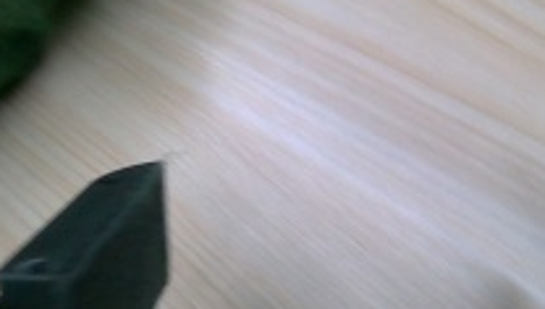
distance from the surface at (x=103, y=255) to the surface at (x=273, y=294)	6 cm
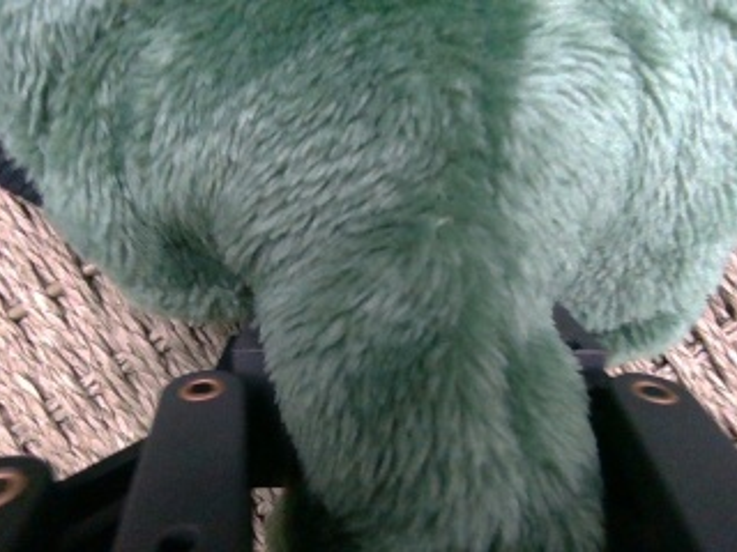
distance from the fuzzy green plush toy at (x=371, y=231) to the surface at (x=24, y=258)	11 cm
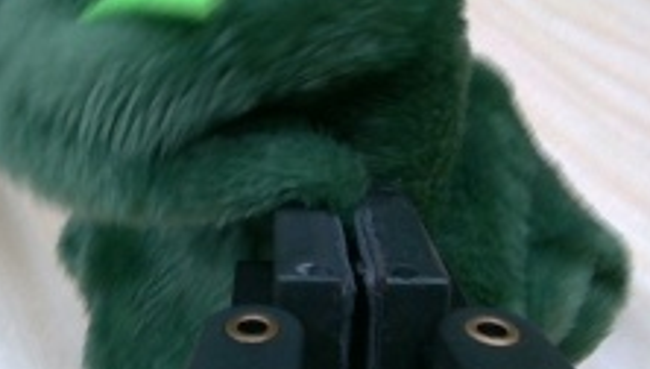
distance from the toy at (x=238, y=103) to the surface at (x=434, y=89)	3 cm
